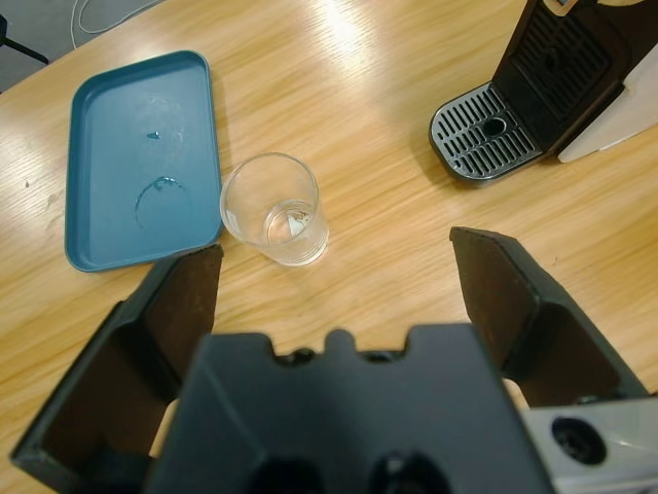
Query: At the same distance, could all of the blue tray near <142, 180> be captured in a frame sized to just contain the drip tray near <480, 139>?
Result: No
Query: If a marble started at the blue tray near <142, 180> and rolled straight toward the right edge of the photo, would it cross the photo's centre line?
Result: Yes
